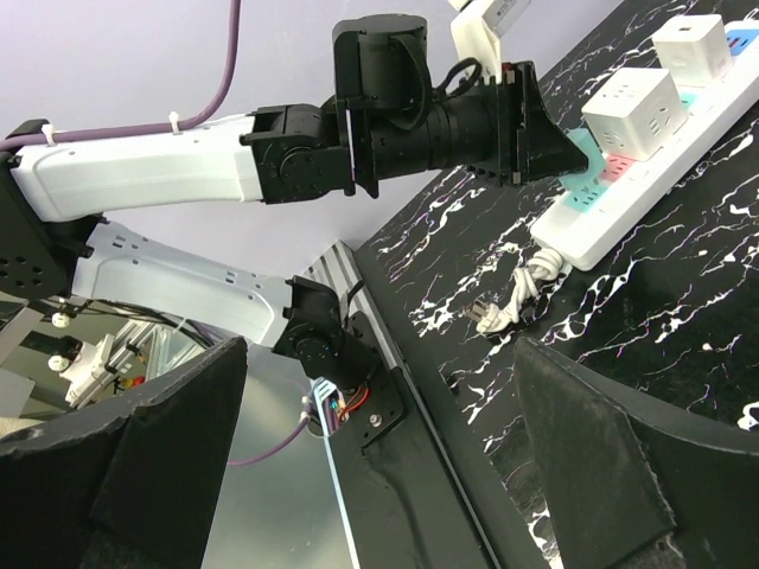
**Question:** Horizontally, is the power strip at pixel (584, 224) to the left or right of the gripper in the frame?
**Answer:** right

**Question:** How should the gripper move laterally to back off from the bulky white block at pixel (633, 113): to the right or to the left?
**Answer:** left

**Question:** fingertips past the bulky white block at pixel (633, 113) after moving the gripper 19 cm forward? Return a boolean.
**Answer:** false

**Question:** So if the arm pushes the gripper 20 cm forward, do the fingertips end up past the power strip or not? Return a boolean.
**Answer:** false

